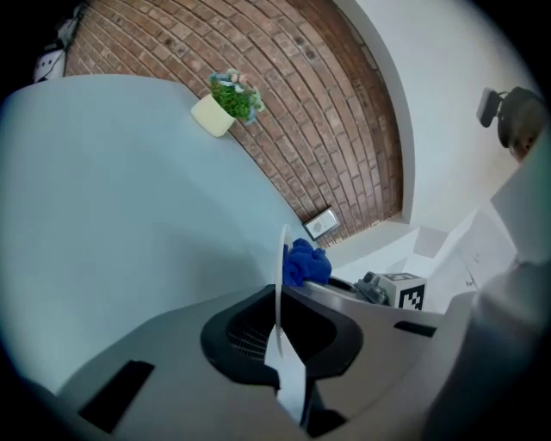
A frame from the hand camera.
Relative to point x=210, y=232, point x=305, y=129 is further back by 26.8 cm.
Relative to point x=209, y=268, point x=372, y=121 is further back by 25.3 cm.
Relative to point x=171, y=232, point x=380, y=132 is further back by 30.4 cm.
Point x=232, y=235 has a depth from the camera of 23.3 cm.
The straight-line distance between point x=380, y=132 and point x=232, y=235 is 76.2 cm.
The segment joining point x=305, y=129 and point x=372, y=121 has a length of 32.6 cm.
